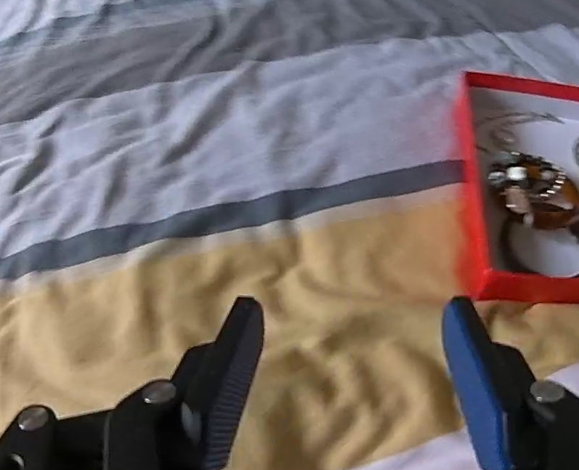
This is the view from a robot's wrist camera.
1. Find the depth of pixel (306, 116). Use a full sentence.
The range from the camera to pixel (306, 116) is 37.3 centimetres.
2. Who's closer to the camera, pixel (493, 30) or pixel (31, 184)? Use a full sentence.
In this photo, of pixel (493, 30) and pixel (31, 184), the one closer to the camera is pixel (31, 184).
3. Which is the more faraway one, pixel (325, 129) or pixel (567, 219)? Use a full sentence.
Depth comparison of pixel (325, 129) and pixel (567, 219): the farther is pixel (325, 129).
